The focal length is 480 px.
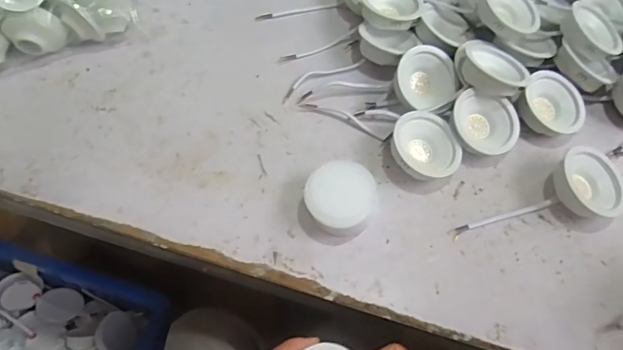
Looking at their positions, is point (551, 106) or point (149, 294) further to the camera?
point (149, 294)

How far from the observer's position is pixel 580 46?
1.661ft

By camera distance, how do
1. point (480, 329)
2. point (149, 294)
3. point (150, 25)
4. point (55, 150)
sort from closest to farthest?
1. point (480, 329)
2. point (55, 150)
3. point (150, 25)
4. point (149, 294)

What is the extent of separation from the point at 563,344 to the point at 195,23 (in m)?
0.509

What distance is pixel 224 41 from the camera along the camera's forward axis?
55.8 cm

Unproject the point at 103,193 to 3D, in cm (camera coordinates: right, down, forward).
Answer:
(-20.0, 1.8, 45.8)

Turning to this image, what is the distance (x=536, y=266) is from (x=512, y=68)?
0.201m

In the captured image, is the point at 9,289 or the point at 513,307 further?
the point at 9,289

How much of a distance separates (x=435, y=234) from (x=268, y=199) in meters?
0.162

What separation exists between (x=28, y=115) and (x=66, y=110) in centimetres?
3.9

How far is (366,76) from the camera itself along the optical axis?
20.91 inches

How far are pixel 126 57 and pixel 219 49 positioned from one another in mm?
106

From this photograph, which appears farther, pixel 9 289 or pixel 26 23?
pixel 9 289

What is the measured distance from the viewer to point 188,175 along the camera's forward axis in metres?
0.473

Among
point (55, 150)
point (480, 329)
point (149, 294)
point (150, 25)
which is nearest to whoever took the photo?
point (480, 329)

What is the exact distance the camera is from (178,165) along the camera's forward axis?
1.566 ft

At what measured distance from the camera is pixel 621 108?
50.1 cm

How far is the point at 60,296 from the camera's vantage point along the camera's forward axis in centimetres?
84.0

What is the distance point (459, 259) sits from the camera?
43.3cm

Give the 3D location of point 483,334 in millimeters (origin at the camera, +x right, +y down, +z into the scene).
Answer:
(145, 135, 399)

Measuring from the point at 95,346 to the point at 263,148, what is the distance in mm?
510

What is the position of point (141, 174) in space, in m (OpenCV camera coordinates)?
(-0.168, -0.001, 0.472)

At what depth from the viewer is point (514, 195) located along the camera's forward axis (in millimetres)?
463
